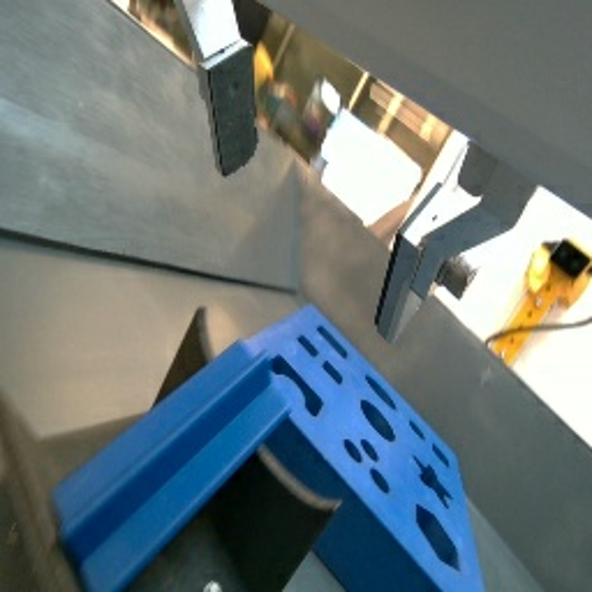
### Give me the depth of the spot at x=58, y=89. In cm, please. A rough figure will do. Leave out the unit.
32

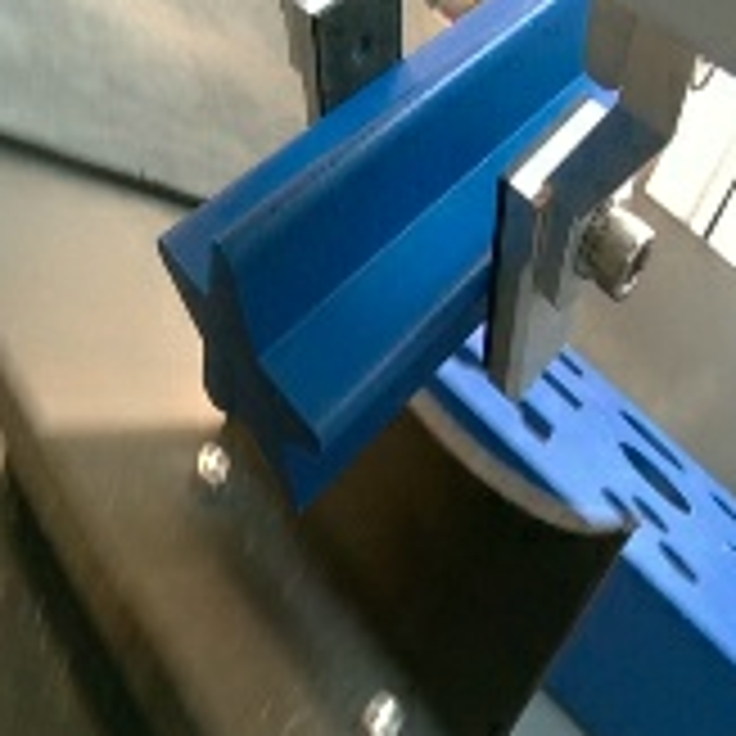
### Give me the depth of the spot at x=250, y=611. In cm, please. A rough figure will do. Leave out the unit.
18

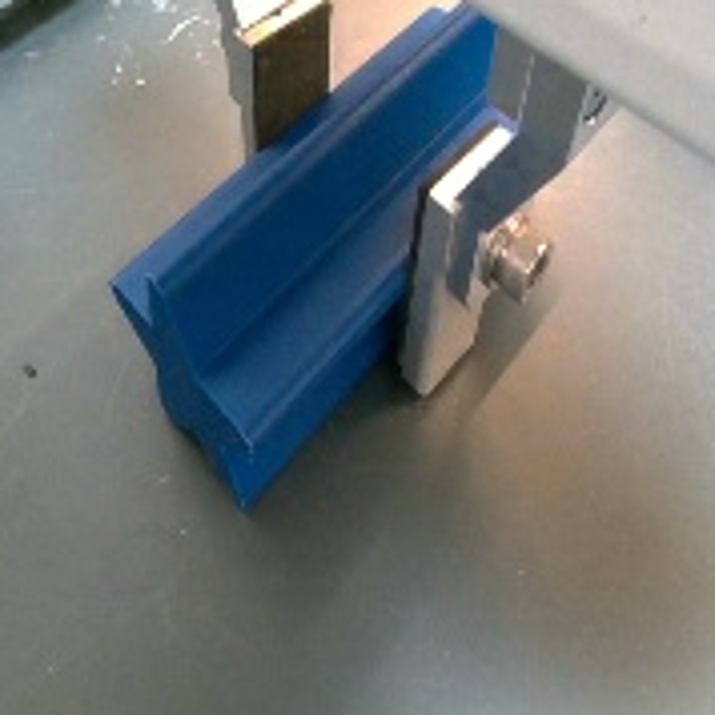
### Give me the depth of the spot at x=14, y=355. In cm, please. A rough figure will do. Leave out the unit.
15

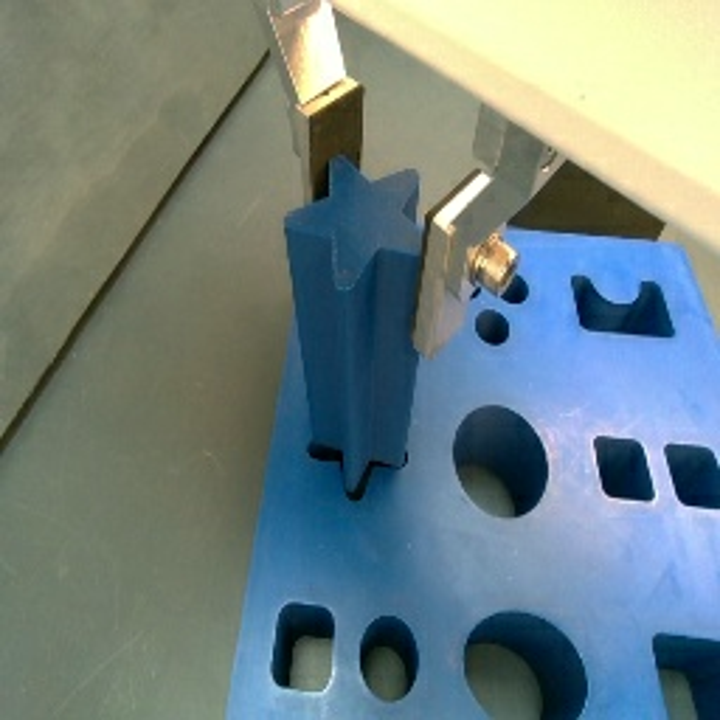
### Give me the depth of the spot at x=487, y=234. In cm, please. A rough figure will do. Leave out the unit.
11

